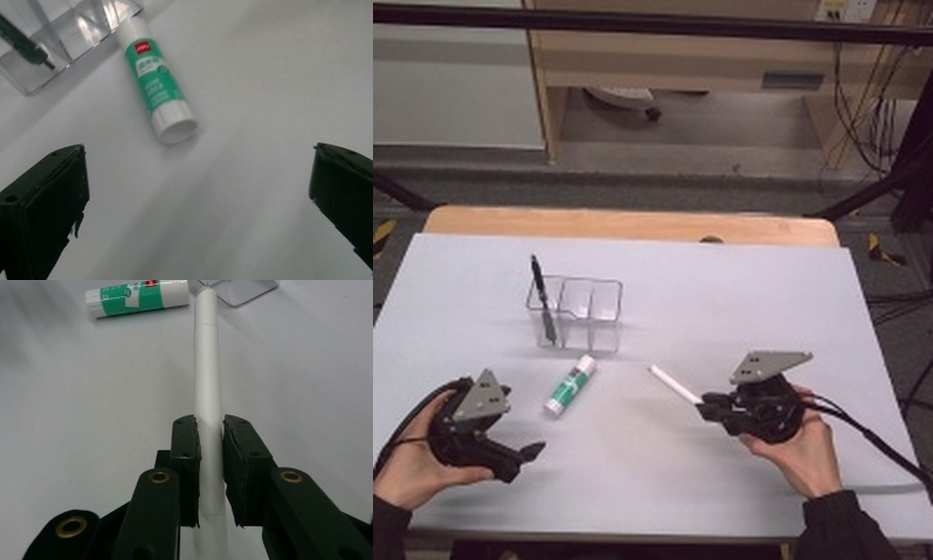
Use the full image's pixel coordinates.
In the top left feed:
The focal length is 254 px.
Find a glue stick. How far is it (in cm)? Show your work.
Pixel: (162, 81)
Endpoints: (139, 87), (171, 72)
Size in the image = √((171 − 139)² + (87 − 72)²) = 35 px
Real size ≈ 2.2 cm
Depth = focal length × real size / size in the image = 254 × 2.2 / 35 = 16.0 cm
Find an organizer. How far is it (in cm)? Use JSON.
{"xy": [59, 40], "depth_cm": 20.6}
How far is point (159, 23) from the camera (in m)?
0.215
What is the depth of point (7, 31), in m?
0.161
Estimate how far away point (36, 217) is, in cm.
6.1
